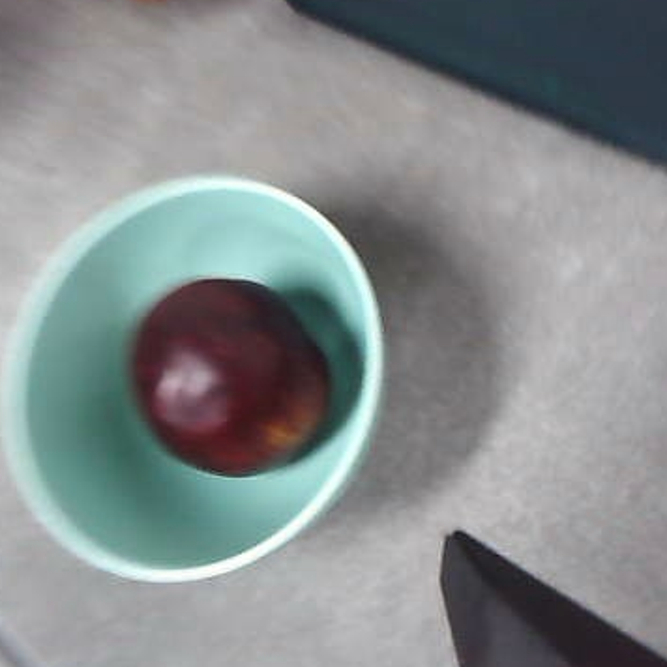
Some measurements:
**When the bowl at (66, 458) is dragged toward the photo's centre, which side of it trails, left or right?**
left

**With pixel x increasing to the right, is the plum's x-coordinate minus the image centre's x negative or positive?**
negative

